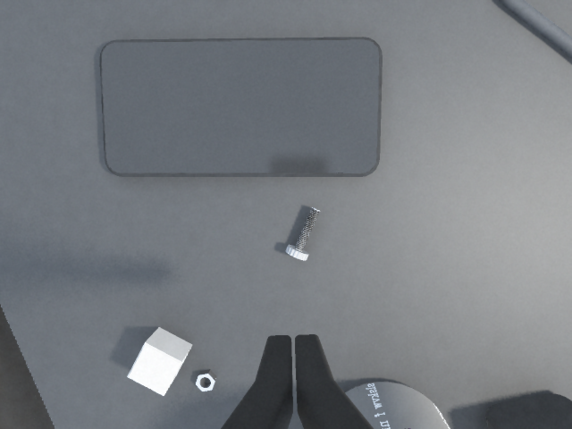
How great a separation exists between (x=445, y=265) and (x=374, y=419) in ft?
0.28

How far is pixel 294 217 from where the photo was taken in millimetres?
201

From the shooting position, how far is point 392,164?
7.73 inches

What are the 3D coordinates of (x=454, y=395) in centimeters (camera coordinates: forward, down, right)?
(20.8, 10.0, 9.4)

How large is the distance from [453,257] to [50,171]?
8.74 inches

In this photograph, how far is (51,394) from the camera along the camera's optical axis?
8.50 inches

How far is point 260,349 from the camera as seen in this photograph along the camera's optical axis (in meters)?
0.21

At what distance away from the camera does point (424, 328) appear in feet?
0.67

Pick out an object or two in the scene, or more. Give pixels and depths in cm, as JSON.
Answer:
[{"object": "nut", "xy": [204, 384], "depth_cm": 21.0}, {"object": "bolt", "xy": [303, 237], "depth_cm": 19.4}, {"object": "phone", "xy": [241, 106], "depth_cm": 18.8}, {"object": "block", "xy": [159, 361], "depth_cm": 18.9}]

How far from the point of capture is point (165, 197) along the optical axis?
20.2cm

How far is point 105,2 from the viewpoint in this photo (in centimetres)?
19.3

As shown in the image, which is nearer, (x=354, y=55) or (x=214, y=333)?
(x=354, y=55)

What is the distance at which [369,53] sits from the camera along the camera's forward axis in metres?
0.18

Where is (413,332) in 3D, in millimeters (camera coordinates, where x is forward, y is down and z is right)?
(205, 65, 70)

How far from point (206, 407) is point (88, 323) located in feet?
0.27

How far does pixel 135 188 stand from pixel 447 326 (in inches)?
7.29

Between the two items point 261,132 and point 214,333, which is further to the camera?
point 214,333
